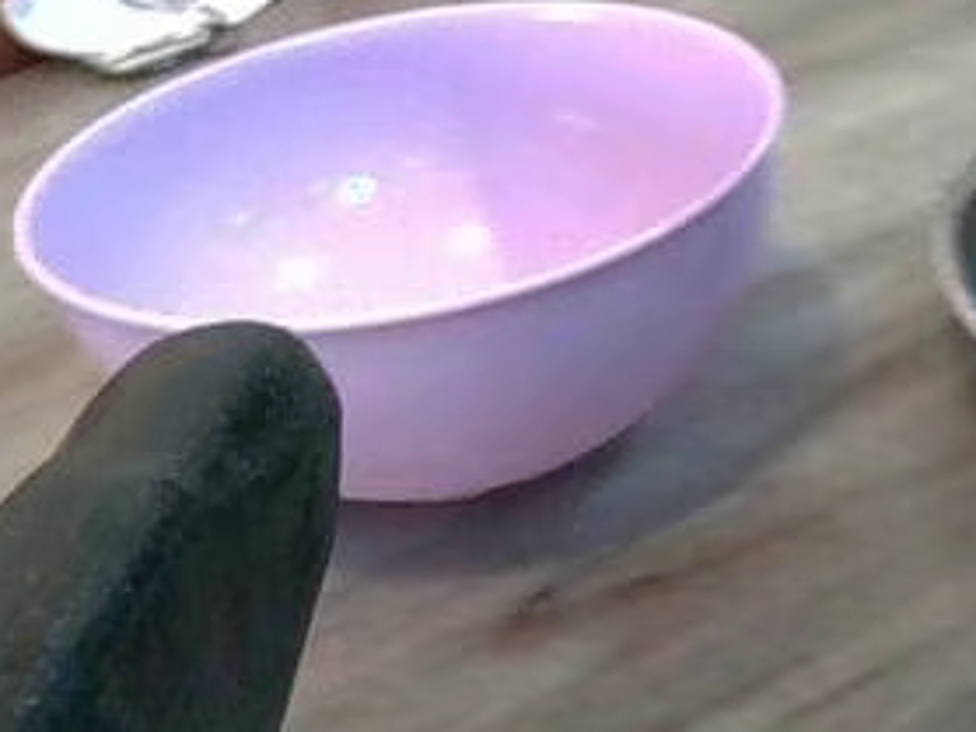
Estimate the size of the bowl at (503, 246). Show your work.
Actual span ≈ 11.7 cm
Endpoints: (58, 302), (762, 214)
Span in the image = √((762 − 58)² + (302 − 214)²) = 709 px
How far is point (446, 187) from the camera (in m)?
0.328
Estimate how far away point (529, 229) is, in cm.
32.7
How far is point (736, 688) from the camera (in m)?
0.224
